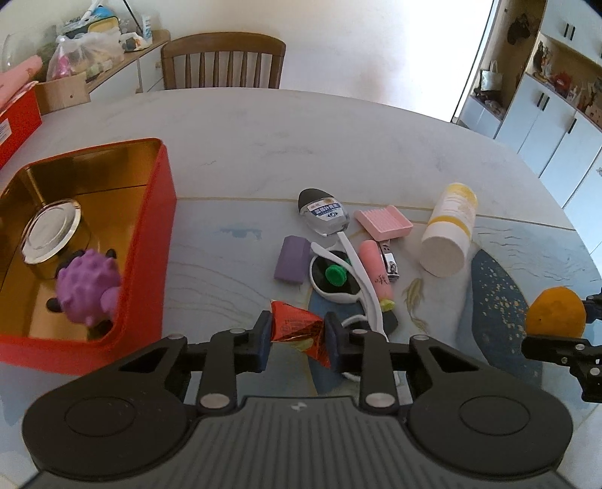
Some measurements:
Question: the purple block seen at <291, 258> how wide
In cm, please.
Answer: It's about 2.4 centimeters across.

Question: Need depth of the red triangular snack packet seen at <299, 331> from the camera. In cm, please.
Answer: Close to 13.7 centimeters.

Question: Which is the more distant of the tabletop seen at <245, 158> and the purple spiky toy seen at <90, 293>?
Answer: I think the tabletop.

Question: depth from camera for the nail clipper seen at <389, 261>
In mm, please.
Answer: 223 millimeters or so.

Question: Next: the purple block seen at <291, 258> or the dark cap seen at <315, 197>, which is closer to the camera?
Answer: Looks like the purple block.

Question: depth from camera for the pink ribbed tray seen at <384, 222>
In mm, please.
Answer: Depth: 248 millimeters.

